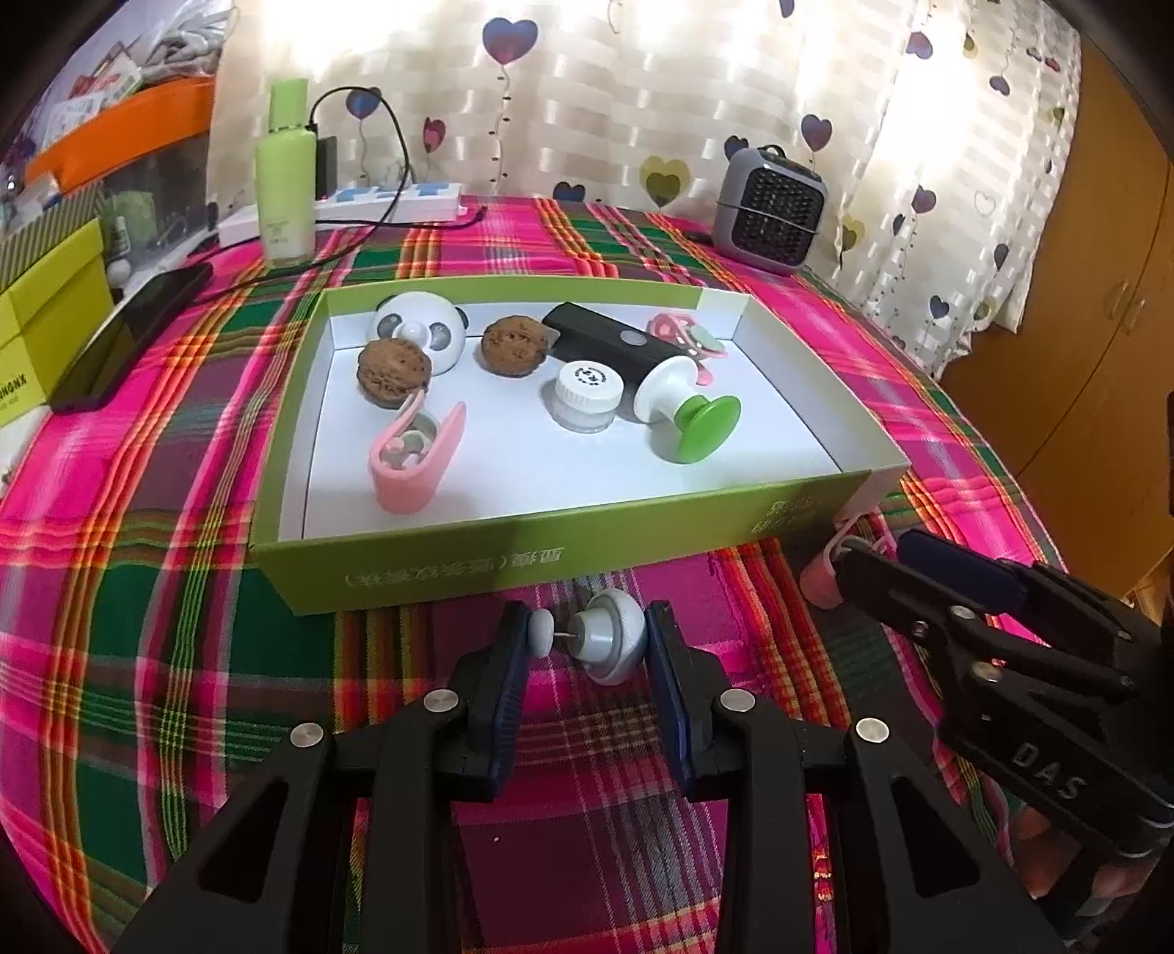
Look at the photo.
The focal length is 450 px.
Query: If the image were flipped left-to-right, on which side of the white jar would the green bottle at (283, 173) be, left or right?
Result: right
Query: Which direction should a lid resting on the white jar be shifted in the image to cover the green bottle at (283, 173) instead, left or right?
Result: left
